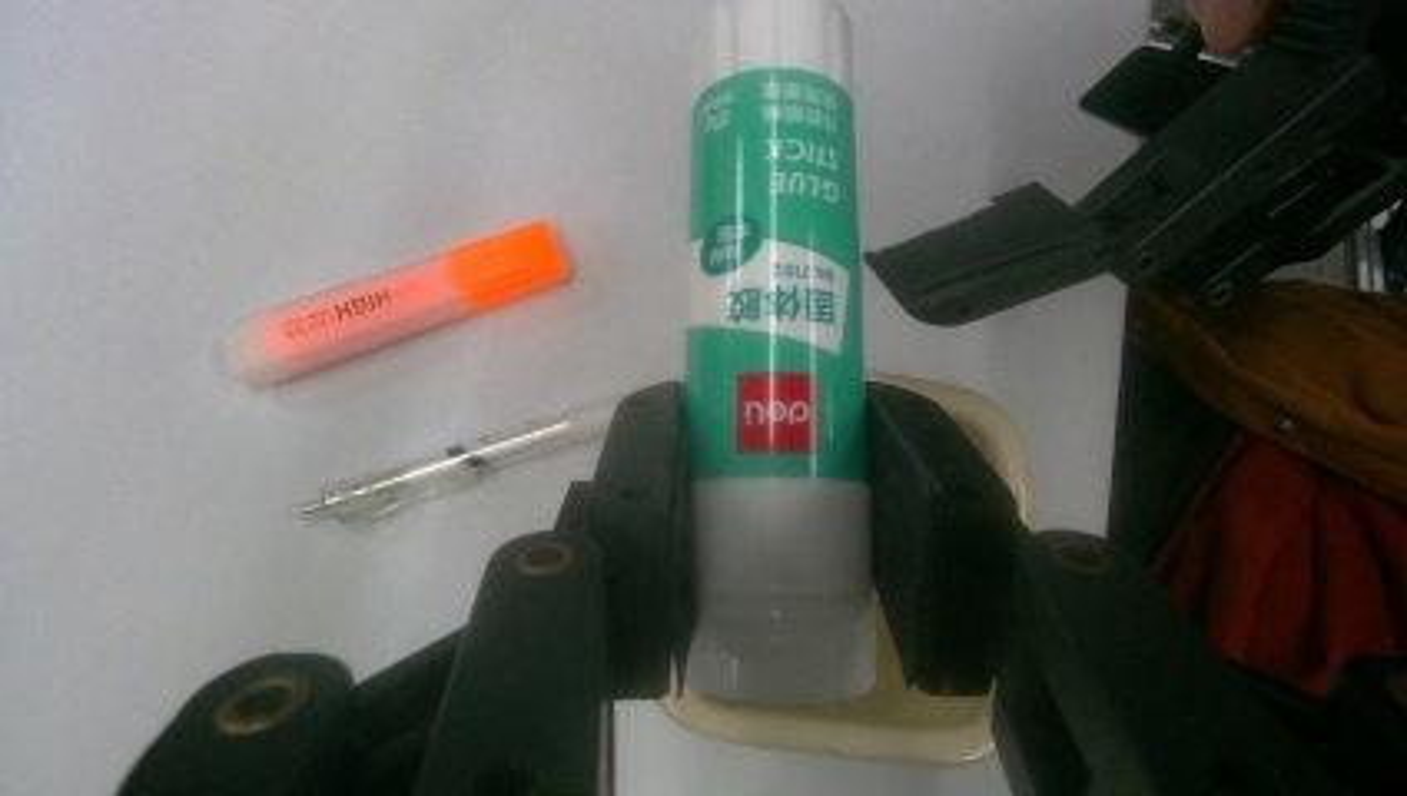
Check whether the orange highlighter near 383,306 measures more than 0.05 metres from side to side. (yes/no)
No.
In the real world, how long is the orange highlighter near 383,306 (m)? Use a full sentence.
The overall length of the orange highlighter near 383,306 works out to 0.121 metres.
Need the closer of the glue stick near 784,638 and the orange highlighter near 383,306 to the camera. Use a full sentence.
In the comparison between the glue stick near 784,638 and the orange highlighter near 383,306, the closer to the camera is the glue stick.
